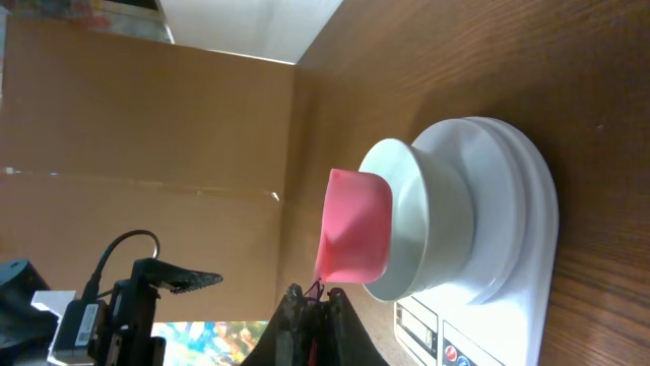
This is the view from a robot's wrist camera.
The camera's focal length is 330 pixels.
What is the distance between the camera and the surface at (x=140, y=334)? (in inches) about 12.9 in
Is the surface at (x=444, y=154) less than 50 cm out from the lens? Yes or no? yes
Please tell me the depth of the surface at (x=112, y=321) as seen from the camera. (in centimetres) about 31.2 cm
